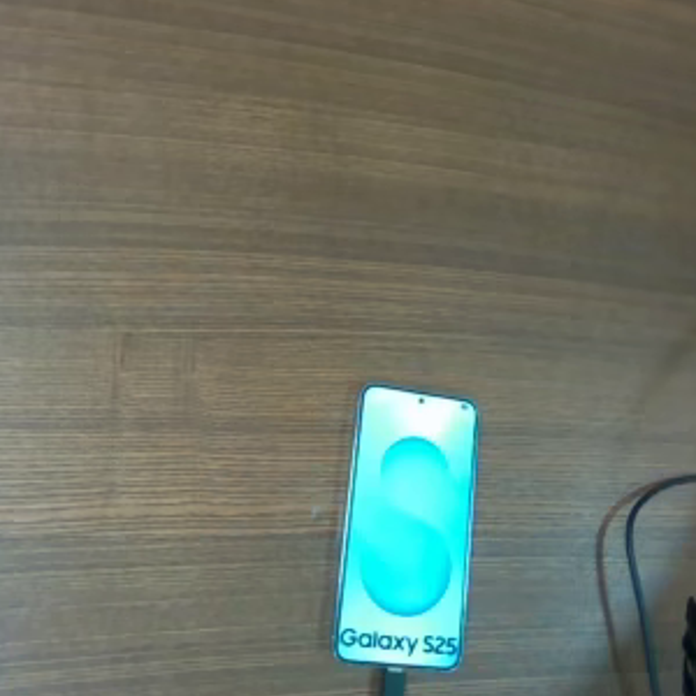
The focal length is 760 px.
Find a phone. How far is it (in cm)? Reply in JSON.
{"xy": [411, 479], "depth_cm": 41.0}
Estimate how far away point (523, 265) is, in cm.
46.9
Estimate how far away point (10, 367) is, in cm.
37.1
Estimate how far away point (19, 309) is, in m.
0.378
